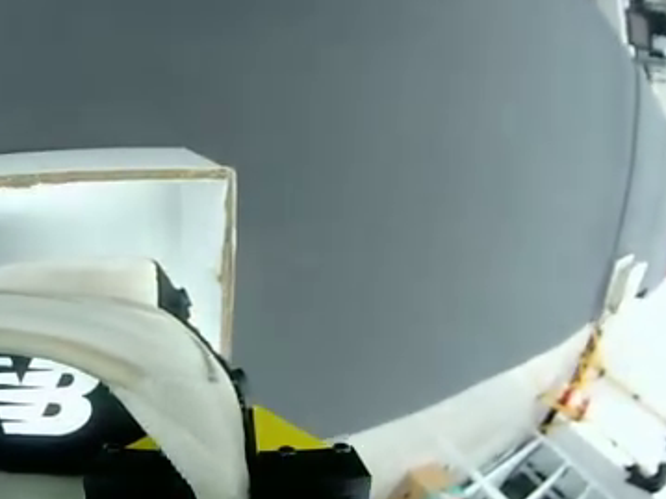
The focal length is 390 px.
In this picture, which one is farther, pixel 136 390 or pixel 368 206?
pixel 368 206

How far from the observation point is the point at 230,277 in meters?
0.183

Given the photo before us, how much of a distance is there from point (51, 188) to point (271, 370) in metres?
0.266

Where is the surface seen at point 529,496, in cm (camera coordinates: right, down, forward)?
(209.0, 226.2, 290.8)

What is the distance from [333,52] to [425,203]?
17.0 cm

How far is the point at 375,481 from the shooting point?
2140 millimetres

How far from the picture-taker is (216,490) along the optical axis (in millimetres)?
75

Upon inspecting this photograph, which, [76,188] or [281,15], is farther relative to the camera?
[281,15]

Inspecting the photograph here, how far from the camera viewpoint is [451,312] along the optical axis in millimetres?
465

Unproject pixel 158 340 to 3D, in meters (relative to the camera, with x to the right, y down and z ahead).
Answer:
(-0.039, 0.021, 0.080)

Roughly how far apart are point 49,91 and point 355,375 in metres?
0.384

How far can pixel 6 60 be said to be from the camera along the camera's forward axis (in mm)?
159

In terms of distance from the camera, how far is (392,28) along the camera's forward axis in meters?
0.301

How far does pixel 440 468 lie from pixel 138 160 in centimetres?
293.3

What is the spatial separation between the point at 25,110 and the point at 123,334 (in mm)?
206

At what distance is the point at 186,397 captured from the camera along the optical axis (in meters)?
0.077

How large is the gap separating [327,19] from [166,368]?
0.928ft

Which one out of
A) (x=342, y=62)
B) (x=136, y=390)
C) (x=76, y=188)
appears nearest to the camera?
(x=136, y=390)

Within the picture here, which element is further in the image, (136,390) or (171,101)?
(171,101)

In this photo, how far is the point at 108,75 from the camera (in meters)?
0.201

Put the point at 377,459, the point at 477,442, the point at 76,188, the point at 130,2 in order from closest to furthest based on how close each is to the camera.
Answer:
the point at 76,188 < the point at 130,2 < the point at 377,459 < the point at 477,442

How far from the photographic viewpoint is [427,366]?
47.9 cm

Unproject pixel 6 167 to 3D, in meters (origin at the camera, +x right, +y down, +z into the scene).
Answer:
(-0.162, -0.045, 0.145)
